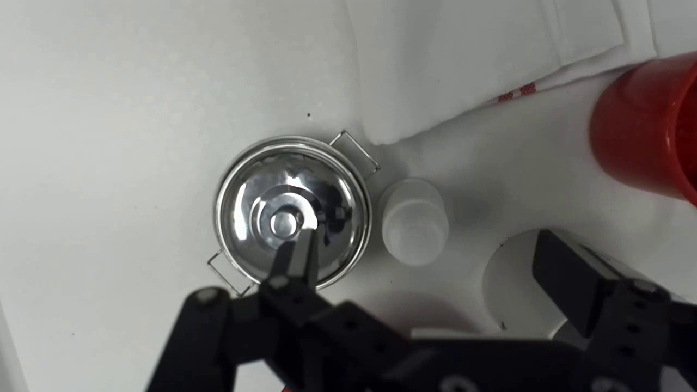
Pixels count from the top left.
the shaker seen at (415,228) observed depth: 21 cm
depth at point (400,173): 27 cm
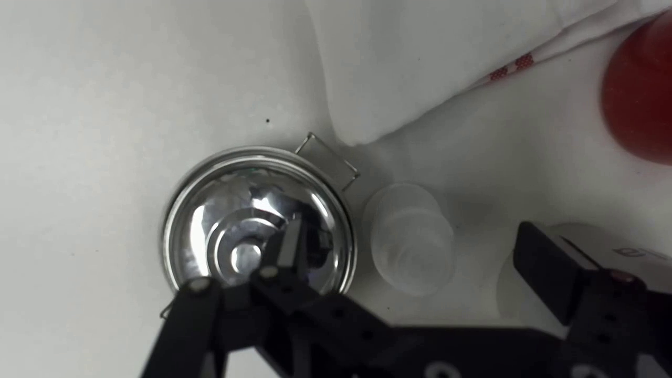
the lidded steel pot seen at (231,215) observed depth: 19 cm
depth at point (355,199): 22 cm
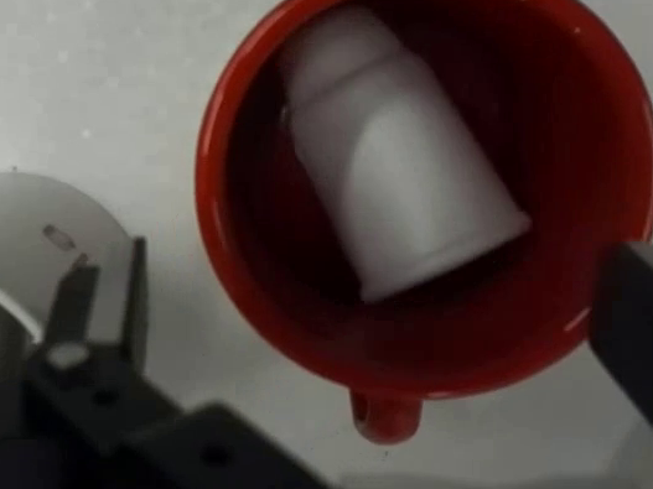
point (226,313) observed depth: 27 cm
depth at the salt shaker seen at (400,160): 21 cm
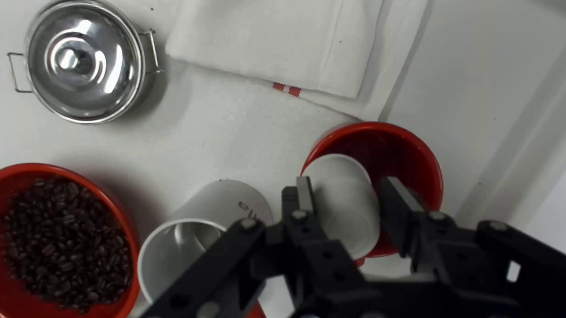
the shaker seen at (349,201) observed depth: 15 cm
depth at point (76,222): 32 cm
